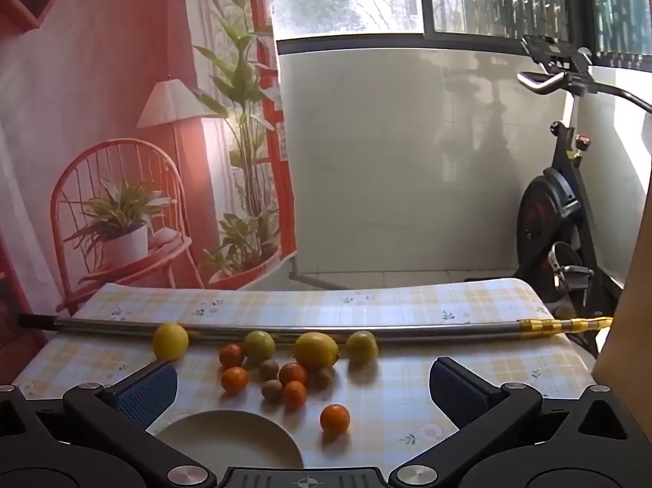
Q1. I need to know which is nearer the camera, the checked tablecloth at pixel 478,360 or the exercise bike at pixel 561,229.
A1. checked tablecloth

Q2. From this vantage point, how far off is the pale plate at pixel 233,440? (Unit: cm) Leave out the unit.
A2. 43.5

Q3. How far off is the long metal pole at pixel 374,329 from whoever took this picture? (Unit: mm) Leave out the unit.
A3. 573

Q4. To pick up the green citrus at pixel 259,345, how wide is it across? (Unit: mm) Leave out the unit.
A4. 47

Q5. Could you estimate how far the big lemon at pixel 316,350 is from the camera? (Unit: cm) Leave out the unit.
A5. 52.1

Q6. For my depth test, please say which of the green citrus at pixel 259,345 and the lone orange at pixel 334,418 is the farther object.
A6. green citrus

